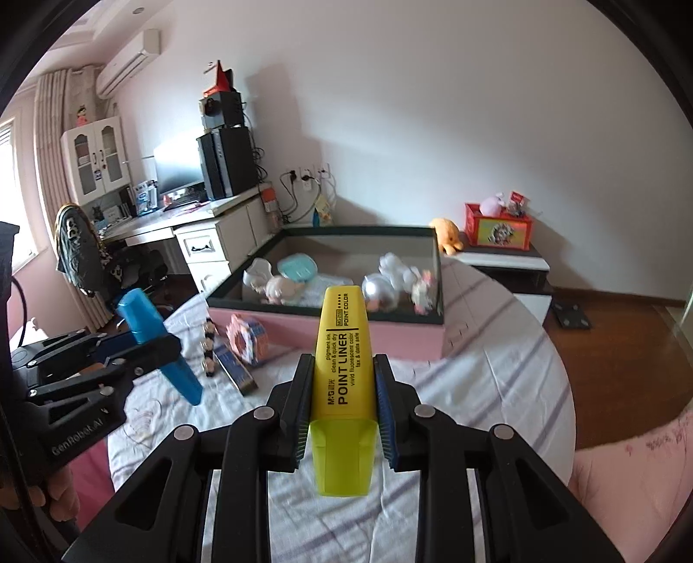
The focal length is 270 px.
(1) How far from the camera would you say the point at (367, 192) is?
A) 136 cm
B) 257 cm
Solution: A)
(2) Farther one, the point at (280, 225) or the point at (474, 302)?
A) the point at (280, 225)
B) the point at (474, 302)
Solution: A)
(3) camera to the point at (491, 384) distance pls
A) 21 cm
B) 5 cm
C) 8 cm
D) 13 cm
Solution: A)
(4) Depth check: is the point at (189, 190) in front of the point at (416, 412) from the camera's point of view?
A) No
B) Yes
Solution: A)
